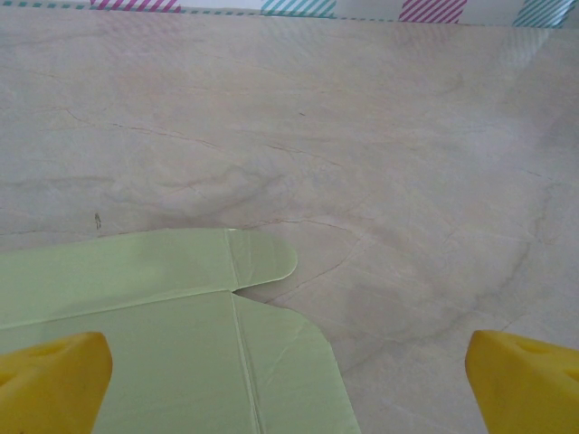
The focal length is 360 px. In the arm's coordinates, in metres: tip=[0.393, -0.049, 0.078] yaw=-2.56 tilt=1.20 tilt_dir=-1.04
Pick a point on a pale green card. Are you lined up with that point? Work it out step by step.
Pale green card: pixel (212, 361)
Where the gripper would land if lowered vertically: (265, 411)
Error right in the image ≈ -0.023 m
Error up in the image ≈ 0.018 m
Image right, in the arm's axes = (cos(yaw), sin(yaw)) = (cos(-2.56), sin(-2.56)) = (-0.836, -0.549)
Image up, in the arm's axes = (-sin(yaw), cos(yaw)) = (0.549, -0.836)
Move = error right × image right + error up × image up = -0.023 × (-0.836, -0.549) + 0.018 × (0.549, -0.836) = (0.029, -0.002) m
New position = tip + move = (0.393, -0.049) + (0.029, -0.002) = (0.422, -0.051) m
Length of the move = √(0.029² + (-0.002)²) = 0.029 m
Lined up (within 0.02 m)? 0.029 ≥ 0.02, so no
